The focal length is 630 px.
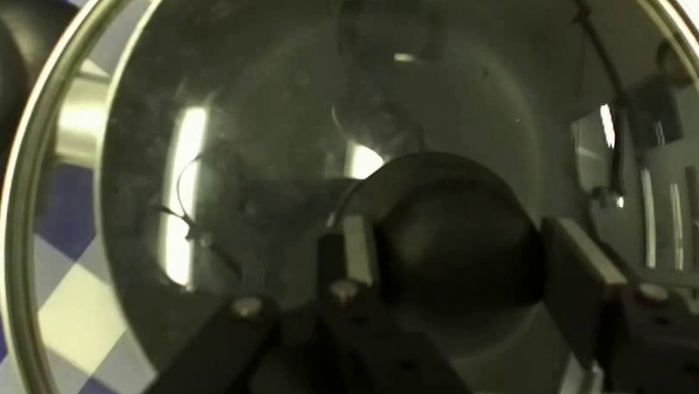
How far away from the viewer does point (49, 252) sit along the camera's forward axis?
1.075 ft

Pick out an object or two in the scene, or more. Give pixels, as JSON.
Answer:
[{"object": "glass lid", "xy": [271, 49]}]

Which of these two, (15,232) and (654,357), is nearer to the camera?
(654,357)

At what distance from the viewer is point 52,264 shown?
12.92 inches

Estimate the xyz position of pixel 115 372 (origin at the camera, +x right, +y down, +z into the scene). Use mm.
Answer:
(-125, 94, 337)

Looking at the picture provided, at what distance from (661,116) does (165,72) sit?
0.609 ft

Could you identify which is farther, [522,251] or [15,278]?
[15,278]

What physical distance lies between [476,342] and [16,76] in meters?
0.18

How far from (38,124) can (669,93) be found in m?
0.22

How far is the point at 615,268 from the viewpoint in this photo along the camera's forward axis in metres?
0.14

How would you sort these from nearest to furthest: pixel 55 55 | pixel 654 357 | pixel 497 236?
pixel 654 357 → pixel 497 236 → pixel 55 55

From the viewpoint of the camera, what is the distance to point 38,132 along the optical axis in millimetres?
198

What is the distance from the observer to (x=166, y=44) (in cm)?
21.5

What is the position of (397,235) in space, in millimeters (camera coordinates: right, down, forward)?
(12, 10, 161)

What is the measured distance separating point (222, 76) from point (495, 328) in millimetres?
131

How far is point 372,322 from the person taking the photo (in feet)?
0.38

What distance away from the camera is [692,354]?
10.1cm

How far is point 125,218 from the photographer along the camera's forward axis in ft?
0.73
